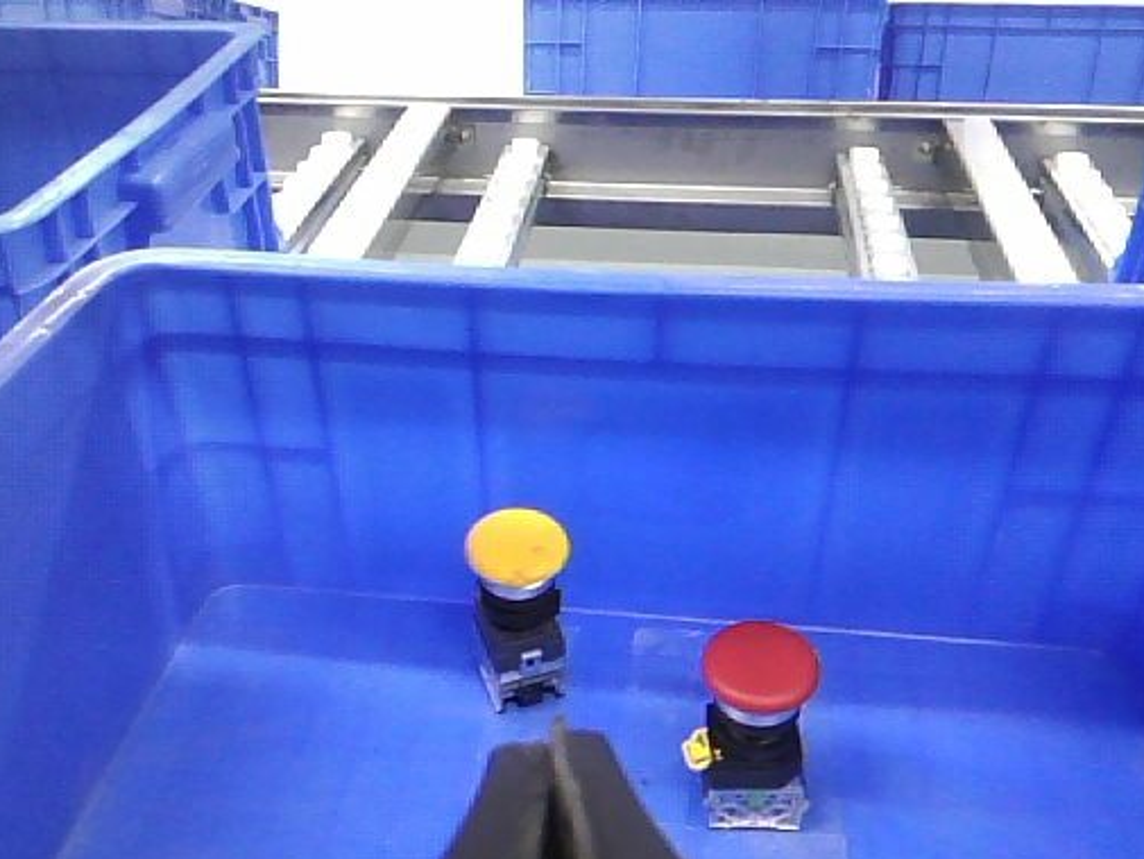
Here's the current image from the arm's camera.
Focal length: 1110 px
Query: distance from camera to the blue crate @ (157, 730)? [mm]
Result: Looks like 448 mm.
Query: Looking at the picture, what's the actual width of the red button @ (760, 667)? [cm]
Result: It's about 3.7 cm across.
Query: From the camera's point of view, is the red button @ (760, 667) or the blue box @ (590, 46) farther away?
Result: The blue box, I'd say.
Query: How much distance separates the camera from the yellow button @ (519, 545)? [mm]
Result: Its depth is about 414 mm.
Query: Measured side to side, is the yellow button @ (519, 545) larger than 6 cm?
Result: no
